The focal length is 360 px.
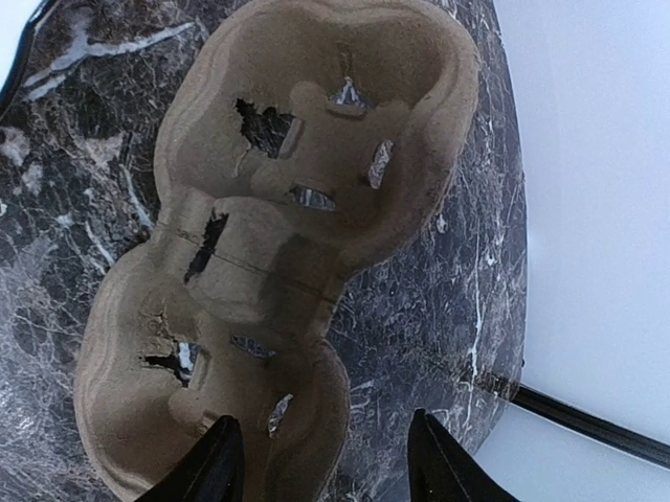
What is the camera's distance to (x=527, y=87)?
31.3cm

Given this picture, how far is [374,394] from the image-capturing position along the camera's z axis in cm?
24.9

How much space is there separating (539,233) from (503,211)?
0.129 meters

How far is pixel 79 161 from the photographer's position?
0.106 m

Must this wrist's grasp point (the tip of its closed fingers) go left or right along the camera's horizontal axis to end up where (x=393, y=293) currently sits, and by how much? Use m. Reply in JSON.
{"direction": "right", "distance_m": 0.045}

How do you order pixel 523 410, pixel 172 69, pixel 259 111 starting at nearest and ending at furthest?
pixel 172 69 < pixel 259 111 < pixel 523 410

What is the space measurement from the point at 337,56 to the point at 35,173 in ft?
0.405

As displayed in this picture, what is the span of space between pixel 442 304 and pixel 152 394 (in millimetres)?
226

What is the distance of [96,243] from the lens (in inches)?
4.59

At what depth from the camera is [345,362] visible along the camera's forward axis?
221 mm

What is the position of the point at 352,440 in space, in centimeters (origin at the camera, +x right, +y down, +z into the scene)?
(2.0, 14.5, 24.8)

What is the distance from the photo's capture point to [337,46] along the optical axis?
124mm

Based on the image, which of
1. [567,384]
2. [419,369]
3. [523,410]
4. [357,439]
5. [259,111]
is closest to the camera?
[259,111]

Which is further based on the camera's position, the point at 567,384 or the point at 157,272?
the point at 567,384

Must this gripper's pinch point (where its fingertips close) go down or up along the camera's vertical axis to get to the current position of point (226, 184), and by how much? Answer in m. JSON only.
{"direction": "up", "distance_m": 0.080}

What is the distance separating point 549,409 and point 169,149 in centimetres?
73.3

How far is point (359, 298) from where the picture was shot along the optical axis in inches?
8.50

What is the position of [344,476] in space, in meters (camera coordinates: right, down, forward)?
(0.016, 0.185, 0.255)

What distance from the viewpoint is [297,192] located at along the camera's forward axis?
16.2cm

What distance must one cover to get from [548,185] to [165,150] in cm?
40.2

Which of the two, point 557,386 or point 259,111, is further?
point 557,386

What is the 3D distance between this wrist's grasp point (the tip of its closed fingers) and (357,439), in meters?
0.186

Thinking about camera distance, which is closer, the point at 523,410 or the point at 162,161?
the point at 162,161

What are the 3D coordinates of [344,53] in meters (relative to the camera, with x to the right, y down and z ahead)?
(0.008, -0.077, 0.125)

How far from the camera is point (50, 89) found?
3.64 inches

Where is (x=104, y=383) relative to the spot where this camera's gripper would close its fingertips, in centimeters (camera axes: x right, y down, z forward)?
(-8.8, 0.0, 2.4)
